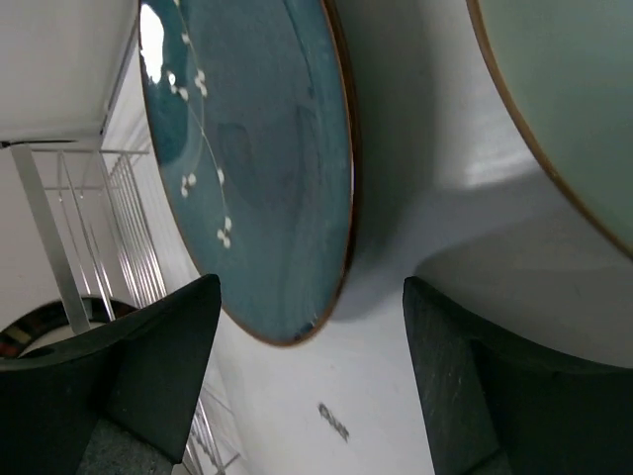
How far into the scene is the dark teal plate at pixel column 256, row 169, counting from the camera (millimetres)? 207 millimetres
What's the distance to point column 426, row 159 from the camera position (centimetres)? 12.9 centimetres
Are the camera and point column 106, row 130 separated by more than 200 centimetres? no
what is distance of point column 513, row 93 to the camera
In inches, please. 3.9 inches
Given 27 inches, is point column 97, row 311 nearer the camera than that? yes
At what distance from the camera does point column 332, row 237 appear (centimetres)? 14.9 centimetres
